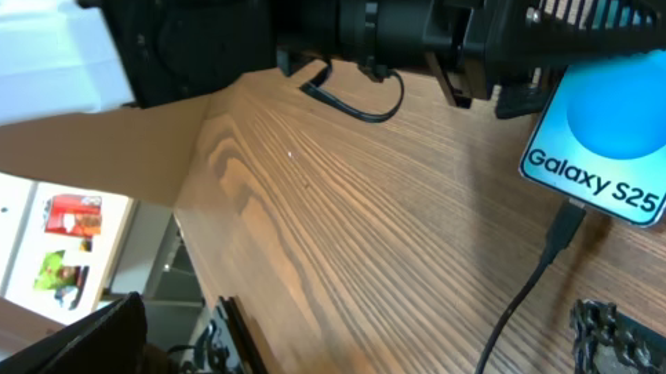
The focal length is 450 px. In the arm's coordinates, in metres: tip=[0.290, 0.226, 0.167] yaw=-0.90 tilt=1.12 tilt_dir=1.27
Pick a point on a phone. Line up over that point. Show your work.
Phone: at (628, 115)
Where the gripper would land: (664, 337)
Gap right in the picture: about 0.011 m (measured parallel to the ground, though from here the point appears left of the landing spot)
Gap up in the picture: about 0.105 m
Picture right, in the arm's axes = (cos(yaw), sin(yaw)) = (cos(-0.90), sin(-0.90)) = (0.622, -0.783)
Picture up, in the arm's axes = (-sin(yaw), cos(yaw)) = (0.783, 0.622)
Move = gap right * picture right + gap up * picture up = 0.011 * (0.622, -0.783) + 0.105 * (0.783, 0.622) = (0.089, 0.057) m
Target = tip + move = (0.290, 0.226) + (0.089, 0.057) = (0.379, 0.283) m
Length of the move = sqrt(0.089^2 + 0.057^2) = 0.106 m
Lined up to begin with (within 0.02 m)? 0.106 >= 0.02, so no
